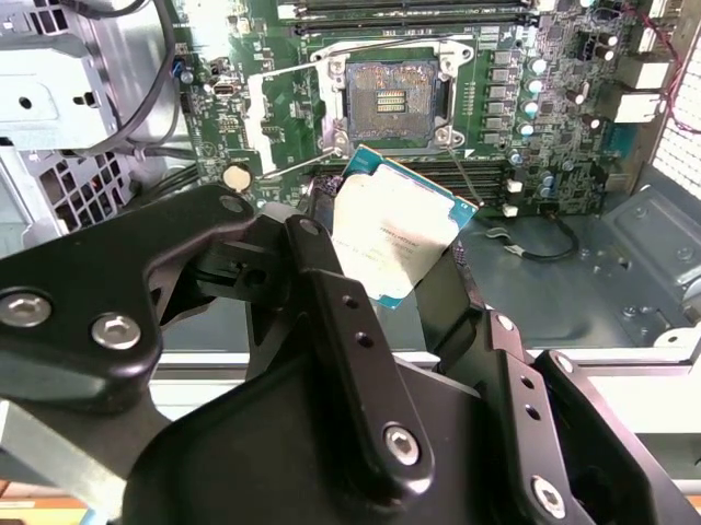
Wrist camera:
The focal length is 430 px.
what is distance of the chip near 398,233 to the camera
about 14.6 centimetres

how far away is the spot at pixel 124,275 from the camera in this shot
about 7.4 centimetres

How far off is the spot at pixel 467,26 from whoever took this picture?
about 26.2 centimetres

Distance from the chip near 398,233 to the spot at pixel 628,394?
about 17.2 centimetres

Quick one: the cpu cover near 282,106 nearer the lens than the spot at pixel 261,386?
nope

